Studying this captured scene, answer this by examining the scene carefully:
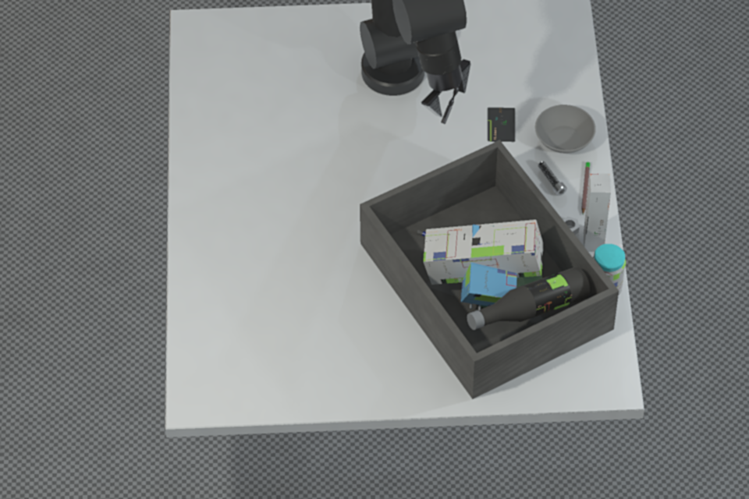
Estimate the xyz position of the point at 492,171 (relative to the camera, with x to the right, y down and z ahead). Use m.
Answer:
(0.221, -0.145, 4.464)

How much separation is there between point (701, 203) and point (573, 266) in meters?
1.288

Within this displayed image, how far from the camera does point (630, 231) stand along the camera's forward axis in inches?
216.12

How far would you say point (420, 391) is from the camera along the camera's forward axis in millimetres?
4232

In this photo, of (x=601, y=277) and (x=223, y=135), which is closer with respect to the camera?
(x=601, y=277)

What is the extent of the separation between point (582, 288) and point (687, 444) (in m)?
1.009

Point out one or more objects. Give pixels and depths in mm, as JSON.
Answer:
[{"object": "box", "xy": [597, 210], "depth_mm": 4315}, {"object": "card", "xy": [501, 124], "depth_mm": 4599}]

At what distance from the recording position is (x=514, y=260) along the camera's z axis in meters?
4.244

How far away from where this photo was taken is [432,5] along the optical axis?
412.4 centimetres

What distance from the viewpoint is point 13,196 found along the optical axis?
556.3 centimetres

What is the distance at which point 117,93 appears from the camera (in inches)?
226.34

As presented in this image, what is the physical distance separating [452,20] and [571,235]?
0.455m

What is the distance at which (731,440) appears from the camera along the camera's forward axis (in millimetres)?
5150

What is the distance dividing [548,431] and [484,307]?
0.914m

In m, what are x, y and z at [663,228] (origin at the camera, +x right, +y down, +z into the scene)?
(0.667, -0.049, 5.495)

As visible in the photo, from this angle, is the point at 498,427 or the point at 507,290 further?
the point at 498,427

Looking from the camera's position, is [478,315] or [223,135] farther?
[223,135]

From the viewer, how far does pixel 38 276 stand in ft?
17.797
